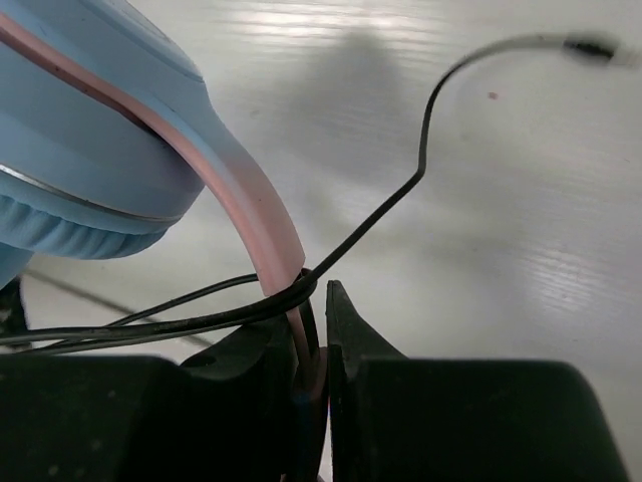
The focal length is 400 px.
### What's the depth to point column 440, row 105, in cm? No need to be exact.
Its depth is about 20 cm.

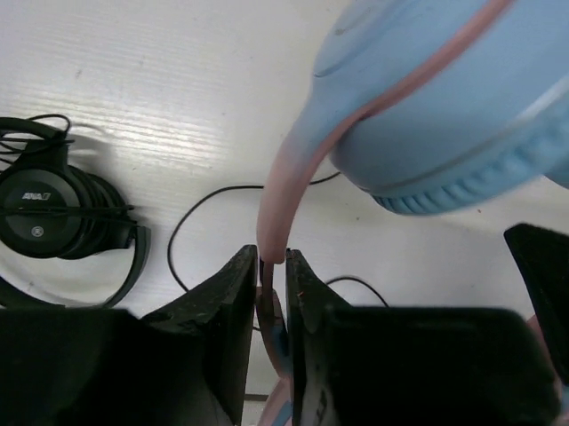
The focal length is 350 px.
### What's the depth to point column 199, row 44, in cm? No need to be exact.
Its depth is about 30 cm.

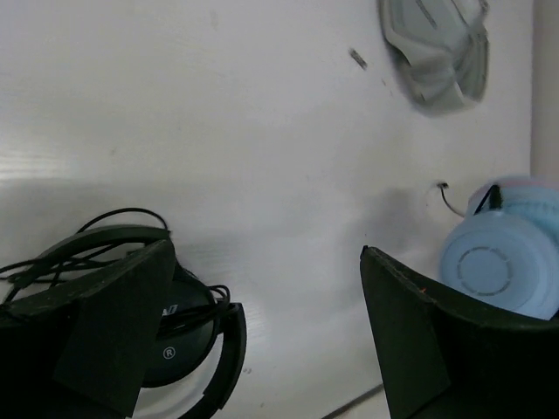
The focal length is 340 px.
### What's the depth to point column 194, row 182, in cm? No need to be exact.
Its depth is about 27 cm.

